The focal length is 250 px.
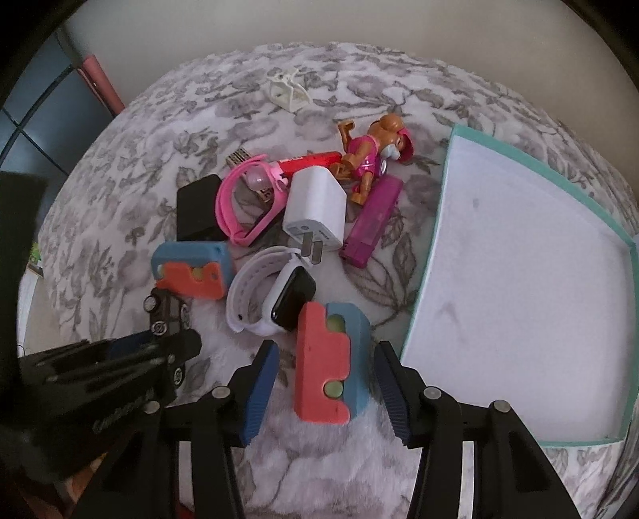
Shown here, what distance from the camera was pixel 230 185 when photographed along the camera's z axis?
6.14 inches

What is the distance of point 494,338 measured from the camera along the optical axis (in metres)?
0.132

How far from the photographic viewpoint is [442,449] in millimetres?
50

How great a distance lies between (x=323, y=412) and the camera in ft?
0.382

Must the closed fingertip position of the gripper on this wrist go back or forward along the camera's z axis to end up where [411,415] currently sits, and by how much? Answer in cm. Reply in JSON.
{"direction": "back", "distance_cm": 6.0}

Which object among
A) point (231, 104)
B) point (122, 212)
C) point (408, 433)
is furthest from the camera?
point (231, 104)

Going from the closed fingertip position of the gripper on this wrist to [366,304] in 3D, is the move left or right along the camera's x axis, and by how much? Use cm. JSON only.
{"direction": "right", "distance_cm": 2.6}

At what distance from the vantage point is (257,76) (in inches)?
11.14

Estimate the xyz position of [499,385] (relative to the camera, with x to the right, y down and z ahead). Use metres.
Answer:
(0.117, 0.069, 0.121)

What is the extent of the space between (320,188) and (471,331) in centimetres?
13.1

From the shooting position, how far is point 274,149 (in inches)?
8.26

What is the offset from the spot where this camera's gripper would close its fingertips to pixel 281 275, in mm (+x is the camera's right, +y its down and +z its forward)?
(-25, -40, 6)

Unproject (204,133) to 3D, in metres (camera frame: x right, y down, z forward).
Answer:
(-0.148, -0.183, 0.239)

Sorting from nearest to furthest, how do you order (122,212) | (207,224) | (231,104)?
(207,224)
(122,212)
(231,104)

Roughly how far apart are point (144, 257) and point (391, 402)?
0.237 m

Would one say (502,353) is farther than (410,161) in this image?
No

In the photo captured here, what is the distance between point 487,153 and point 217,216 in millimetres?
237

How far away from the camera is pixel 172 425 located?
62mm

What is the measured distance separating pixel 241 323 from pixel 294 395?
5.5 centimetres

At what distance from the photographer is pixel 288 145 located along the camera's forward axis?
209 millimetres

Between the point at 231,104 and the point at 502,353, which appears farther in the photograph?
the point at 231,104

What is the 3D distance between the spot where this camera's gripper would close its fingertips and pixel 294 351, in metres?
0.029

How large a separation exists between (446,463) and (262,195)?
189 millimetres

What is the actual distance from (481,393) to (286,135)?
0.905 ft

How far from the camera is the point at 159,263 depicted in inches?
5.99

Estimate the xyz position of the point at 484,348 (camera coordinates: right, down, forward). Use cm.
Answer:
(10.5, 4.4, 13.1)

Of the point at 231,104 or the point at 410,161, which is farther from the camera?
the point at 231,104
